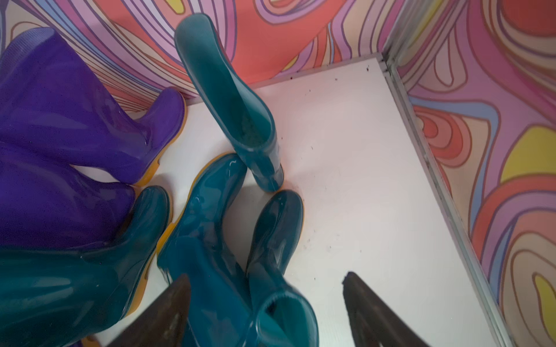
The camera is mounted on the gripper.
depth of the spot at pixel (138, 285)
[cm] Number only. 38.0
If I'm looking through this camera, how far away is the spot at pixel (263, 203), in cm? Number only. 42.0
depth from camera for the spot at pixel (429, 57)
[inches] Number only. 15.9
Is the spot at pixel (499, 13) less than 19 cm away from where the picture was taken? no
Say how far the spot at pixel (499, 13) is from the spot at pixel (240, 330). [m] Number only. 0.506
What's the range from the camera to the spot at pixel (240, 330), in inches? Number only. 7.2
